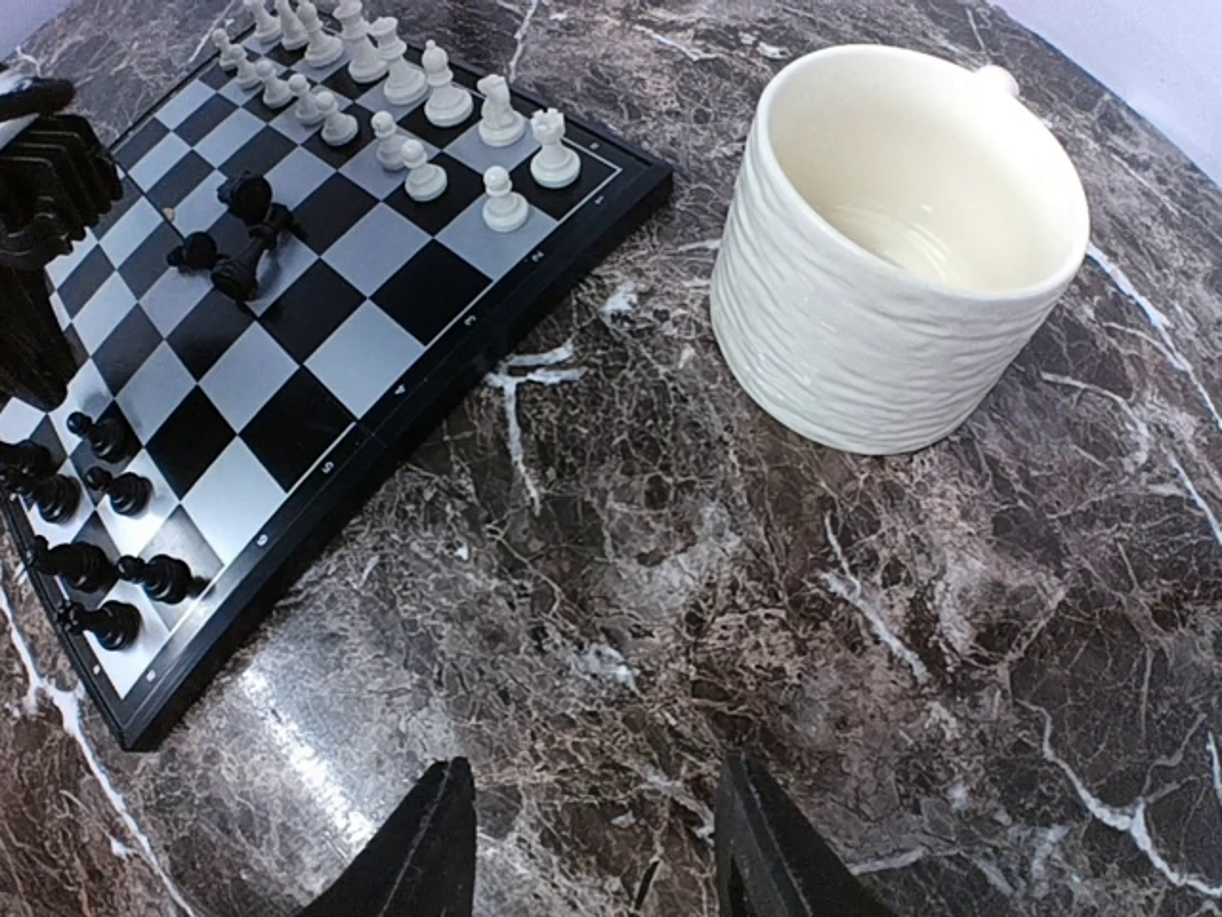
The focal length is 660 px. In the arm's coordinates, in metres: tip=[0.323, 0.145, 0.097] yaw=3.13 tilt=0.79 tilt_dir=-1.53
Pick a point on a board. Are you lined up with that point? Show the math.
Board: pixel (273, 409)
Spot straight below the gripper: (612, 744)
Error right in the picture ≈ -0.111 m
Error up in the picture ≈ 0.101 m
Picture right, in the arm's axes = (cos(yaw), sin(yaw)) = (cos(3.13), sin(3.13)) = (-1.000, 0.012)
Picture up, in the arm's axes = (-sin(yaw), cos(yaw)) = (-0.012, -1.000)
Move = error right * picture right + error up * picture up = -0.111 * (-1.000, 0.012) + 0.101 * (-0.012, -1.000) = (0.110, -0.102) m
New position = tip + move = (0.323, 0.145) + (0.110, -0.102) = (0.433, 0.043) m
Length of the move = sqrt(0.110^2 + (-0.102)^2) = 0.150 m
Lined up (within 0.02 m)? 0.150 >= 0.02, so no
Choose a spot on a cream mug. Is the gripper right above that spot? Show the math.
Cream mug: pixel (905, 237)
Spot straight below the gripper: (612, 744)
Error right in the picture ≈ 0.102 m
Error up in the picture ≈ 0.154 m
Picture right, in the arm's axes = (cos(yaw), sin(yaw)) = (cos(3.13), sin(3.13)) = (-1.000, 0.012)
Picture up, in the arm's axes = (-sin(yaw), cos(yaw)) = (-0.012, -1.000)
Move = error right * picture right + error up * picture up = 0.102 * (-1.000, 0.012) + 0.154 * (-0.012, -1.000) = (-0.104, -0.153) m
New position = tip + move = (0.323, 0.145) + (-0.104, -0.153) = (0.219, -0.008) m
Length of the move = sqrt((-0.104)^2 + (-0.153)^2) = 0.185 m
Lined up (within 0.02 m)? 0.185 >= 0.02, so no
